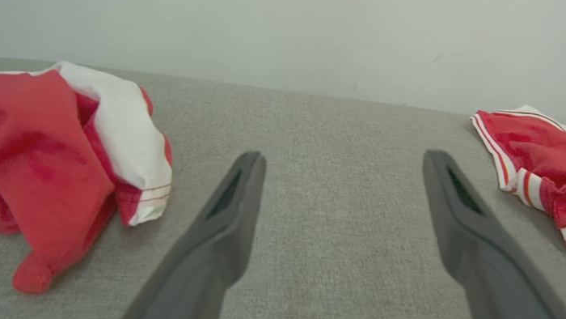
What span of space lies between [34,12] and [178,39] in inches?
7.17

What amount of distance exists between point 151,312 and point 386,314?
0.15 meters

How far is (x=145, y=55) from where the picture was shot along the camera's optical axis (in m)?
0.57

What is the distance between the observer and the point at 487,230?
0.242 ft

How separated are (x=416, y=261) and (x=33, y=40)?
575mm

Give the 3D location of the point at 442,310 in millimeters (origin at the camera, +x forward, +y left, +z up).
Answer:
(198, -82, -77)

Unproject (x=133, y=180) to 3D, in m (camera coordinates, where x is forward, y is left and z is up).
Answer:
(0.195, 0.068, -0.010)

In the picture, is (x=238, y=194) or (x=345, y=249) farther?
(x=345, y=249)

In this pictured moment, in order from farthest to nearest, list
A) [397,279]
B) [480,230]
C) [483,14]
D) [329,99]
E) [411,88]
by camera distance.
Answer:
1. [411,88]
2. [483,14]
3. [329,99]
4. [397,279]
5. [480,230]

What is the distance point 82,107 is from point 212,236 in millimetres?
165

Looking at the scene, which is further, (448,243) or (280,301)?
(280,301)

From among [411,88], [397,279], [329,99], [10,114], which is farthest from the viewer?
[411,88]

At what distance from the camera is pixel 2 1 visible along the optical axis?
53.0 centimetres

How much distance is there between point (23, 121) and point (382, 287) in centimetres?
18.1

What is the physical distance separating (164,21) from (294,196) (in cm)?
39.6

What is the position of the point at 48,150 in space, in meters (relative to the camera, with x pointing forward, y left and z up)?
(0.183, 0.100, 0.004)

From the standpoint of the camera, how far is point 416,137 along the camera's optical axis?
0.34 meters

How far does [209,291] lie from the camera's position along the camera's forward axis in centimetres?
7.4

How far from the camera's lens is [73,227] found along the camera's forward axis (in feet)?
0.58

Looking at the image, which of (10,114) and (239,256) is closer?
(239,256)

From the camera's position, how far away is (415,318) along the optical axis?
7.62 inches

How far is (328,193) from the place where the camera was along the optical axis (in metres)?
0.26

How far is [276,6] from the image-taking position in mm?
534
